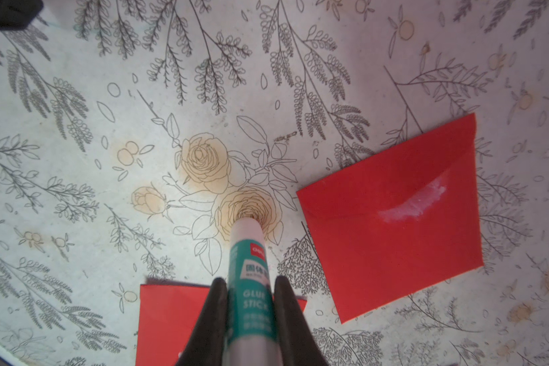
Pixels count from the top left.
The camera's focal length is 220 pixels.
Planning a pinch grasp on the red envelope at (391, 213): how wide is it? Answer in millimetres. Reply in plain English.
The red envelope at (391, 213) is roughly 100 millimetres across.
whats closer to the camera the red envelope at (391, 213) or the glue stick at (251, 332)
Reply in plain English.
Out of the red envelope at (391, 213) and the glue stick at (251, 332), closest to the camera is the glue stick.
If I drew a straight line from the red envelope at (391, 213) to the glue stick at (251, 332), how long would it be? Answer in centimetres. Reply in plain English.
From the red envelope at (391, 213) to the glue stick at (251, 332) it is 11 centimetres.
